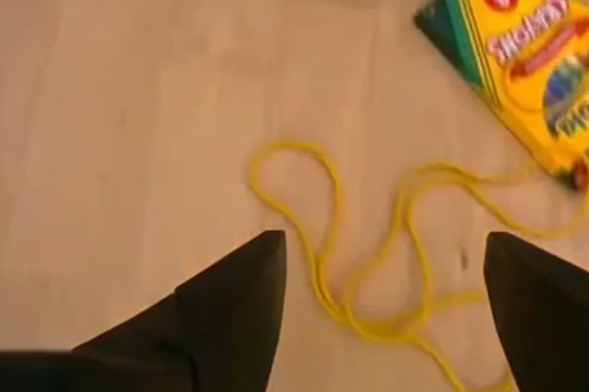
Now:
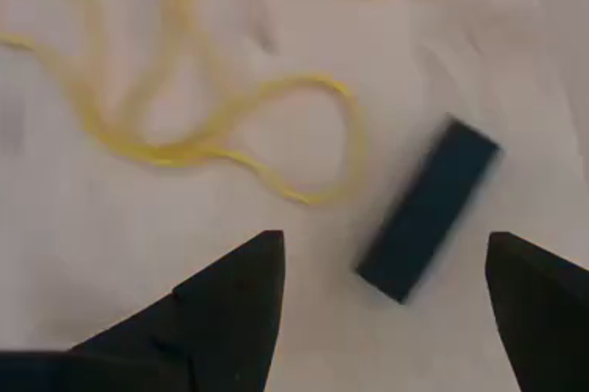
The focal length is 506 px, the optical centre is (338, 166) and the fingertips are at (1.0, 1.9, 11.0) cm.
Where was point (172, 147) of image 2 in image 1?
[378, 326]
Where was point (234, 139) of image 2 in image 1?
[427, 333]
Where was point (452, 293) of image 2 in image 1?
out of view
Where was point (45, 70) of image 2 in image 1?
[289, 231]
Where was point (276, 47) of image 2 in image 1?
[472, 264]
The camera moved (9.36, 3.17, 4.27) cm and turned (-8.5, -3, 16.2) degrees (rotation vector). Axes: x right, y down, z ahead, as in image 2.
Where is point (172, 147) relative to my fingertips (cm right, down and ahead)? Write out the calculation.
In image 1: (378, 326)
Lens distortion: small
Corrected for the turn = (378, 326) rotated by (8.5, 3, -16.2) degrees = (434, 228)
Disparity in x = 434 − 172 = 262 px
Pixels from centre = 434 − 338 = 96 px
Depth = (focal length × move right − pixels from centre × move ahead) / disparity = (506 × 9.36 − 96 × 4.27) / 262 = (4736.16 − 409.92) / 262 = 4326.24 / 262 = 16.5 cm
Right of the camera = (x − centre x) × depth / focal length = (172 − 338) × 16.5 / 506 = -5.4 cm
Down from the camera = (y − centre y) × depth / focal length = (147 − 166) × 16.5 / 506 = -0.6 cm
Offset = (right, down, depth) − fingertips = (-5.4, -0.6, 16.5) − (1.0, 1.9, 11.0) = (-6.4, -2.5, 5.5) cm
Between the fingers? no
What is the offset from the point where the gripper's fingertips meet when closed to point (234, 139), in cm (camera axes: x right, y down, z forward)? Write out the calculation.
In image 1: (427, 333)
Lens distortion: small
Corrected for the turn = (427, 333) rotated by (8.5, 3, -16.2) degrees = (483, 222)
Disparity in x = 483 − 234 = 249 px
Pixels from centre = 483 − 338 = 145 px
Depth = (focal length × move right − pixels from centre × move ahead) / disparity = (506 × 9.36 − 145 × 4.27) / 249 = (4736.16 − 619.15) / 249 = 4117.01 / 249 = 16.5 cm
Right of the camera = (x − centre x) × depth / focal length = (234 − 338) × 16.5 / 506 = -3.4 cm
Down from the camera = (y − centre y) × depth / focal length = (139 − 166) × 16.5 / 506 = -0.9 cm
Offset = (right, down, depth) − fingertips = (-3.4, -0.9, 16.5) − (1.0, 1.9, 11.0) = (-4.4, -2.8, 5.5) cm
Between the fingers? no
